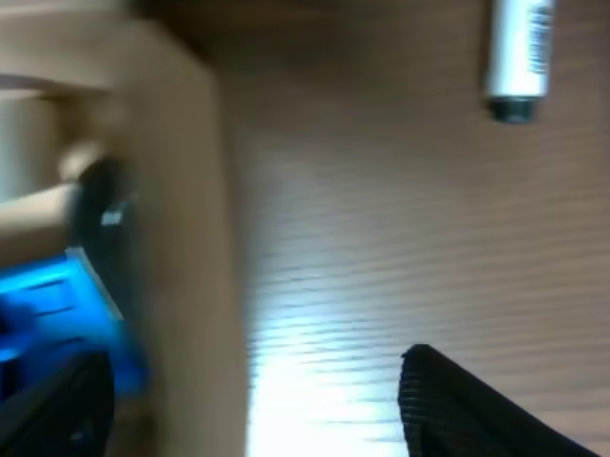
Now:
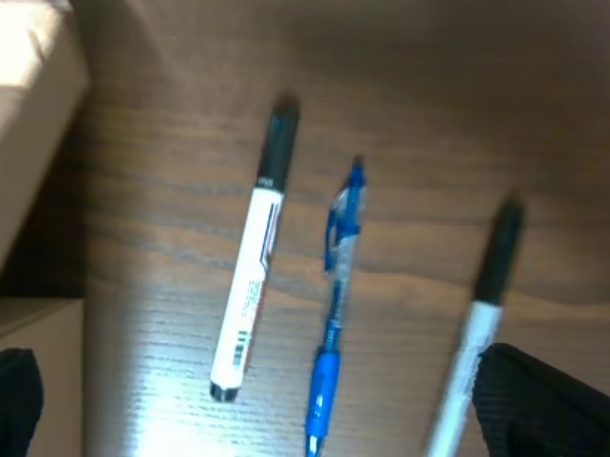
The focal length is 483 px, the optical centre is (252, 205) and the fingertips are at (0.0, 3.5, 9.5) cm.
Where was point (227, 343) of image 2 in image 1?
[514, 32]
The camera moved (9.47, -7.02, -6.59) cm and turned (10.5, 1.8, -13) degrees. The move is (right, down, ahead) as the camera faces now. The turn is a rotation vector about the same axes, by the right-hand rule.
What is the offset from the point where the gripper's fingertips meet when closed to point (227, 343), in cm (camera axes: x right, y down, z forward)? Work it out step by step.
In image 1: (514, 32)
Lens distortion: small
Without the rotation = (514, 32) rotated by (-10.5, -1.8, 13) degrees = (507, 185)
Parallax in x = 507 - 227 = 280 px
Pixels from centre = 507 - 252 = 255 px
Depth = (focal length * move right - pixels from centre * move ahead) / parallax = (483 * 9.47 - 255 * (-6.59)) / 280 = (4574.01 - (-1680.45)) / 280 = 6254.46 / 280 = 22.3 cm
Right of the camera = (x - centre x) * depth / focal length = (227 - 252) * 22.3 / 483 = -1.2 cm
Down from the camera = (y - centre y) * depth / focal length = (343 - 205) * 22.3 / 483 = 6.4 cm
Offset = (right, down, depth) - fingertips = (-1.2, 6.4, 22.3) - (0.0, 3.5, 9.5) = (-1.2, 2.9, 12.8) cm
Between the fingers? no
